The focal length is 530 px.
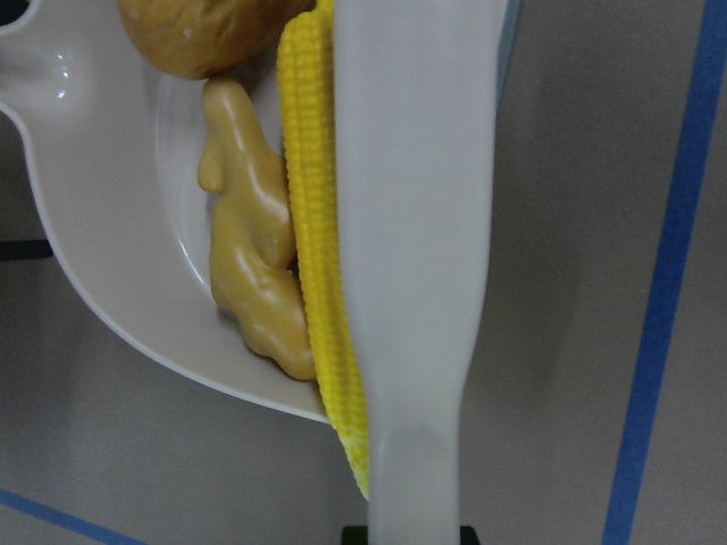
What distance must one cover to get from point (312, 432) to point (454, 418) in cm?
15.0

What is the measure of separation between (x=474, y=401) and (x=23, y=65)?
0.234 metres

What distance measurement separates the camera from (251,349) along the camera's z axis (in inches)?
9.13

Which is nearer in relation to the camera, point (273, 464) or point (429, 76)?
point (429, 76)

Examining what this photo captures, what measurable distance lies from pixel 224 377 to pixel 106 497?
0.493ft

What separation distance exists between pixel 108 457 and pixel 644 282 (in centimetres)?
29.0

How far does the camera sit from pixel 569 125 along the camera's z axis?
20.3 centimetres

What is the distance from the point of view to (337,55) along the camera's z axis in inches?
4.34

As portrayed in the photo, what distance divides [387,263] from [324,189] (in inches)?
3.07

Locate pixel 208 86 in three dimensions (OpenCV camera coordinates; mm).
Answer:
(-66, -78, 222)

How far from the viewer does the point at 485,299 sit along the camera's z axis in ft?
0.725

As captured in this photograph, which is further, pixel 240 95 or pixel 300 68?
pixel 240 95

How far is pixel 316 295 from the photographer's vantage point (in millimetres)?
194

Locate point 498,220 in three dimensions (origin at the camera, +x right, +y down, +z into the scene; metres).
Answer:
(0.055, -0.021, 0.216)

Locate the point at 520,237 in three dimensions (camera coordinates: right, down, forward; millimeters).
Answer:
(63, -13, 214)

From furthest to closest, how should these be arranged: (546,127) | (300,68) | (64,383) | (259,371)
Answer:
(64,383) > (259,371) > (546,127) > (300,68)

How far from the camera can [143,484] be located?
0.293 metres

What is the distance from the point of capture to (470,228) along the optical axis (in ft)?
0.367

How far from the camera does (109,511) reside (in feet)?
0.998

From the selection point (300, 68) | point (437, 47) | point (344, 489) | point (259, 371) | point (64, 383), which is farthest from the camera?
point (64, 383)

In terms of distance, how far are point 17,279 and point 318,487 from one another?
8.27 inches

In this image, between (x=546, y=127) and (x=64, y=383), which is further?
(x=64, y=383)

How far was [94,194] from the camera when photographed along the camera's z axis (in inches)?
9.02
